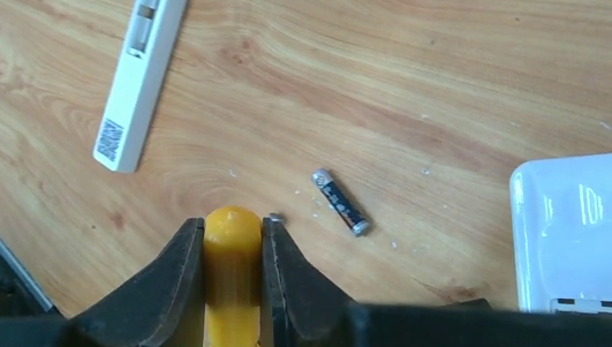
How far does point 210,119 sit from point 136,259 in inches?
5.05

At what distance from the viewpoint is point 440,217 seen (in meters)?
0.252

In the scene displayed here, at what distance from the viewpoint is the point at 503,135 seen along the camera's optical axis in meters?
0.240

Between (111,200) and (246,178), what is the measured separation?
145mm

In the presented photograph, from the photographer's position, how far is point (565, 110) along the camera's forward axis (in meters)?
0.228

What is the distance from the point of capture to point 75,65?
1.430ft

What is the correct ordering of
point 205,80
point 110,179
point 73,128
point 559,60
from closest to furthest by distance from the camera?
point 559,60, point 205,80, point 110,179, point 73,128

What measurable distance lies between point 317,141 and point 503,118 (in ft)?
0.319

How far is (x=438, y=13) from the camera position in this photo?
25.9cm

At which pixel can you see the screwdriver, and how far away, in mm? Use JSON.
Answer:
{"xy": [232, 281], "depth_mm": 132}

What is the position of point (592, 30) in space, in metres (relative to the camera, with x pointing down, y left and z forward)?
(-0.059, -0.117, 0.225)

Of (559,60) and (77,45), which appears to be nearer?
(559,60)

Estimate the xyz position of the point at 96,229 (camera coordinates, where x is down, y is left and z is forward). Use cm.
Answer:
(4.9, 18.0, 40.2)

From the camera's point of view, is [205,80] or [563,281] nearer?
[563,281]

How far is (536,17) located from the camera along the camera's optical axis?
0.236 meters

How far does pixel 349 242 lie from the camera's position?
0.277 m

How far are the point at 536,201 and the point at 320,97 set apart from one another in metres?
0.127

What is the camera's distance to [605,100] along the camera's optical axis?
22.1 centimetres
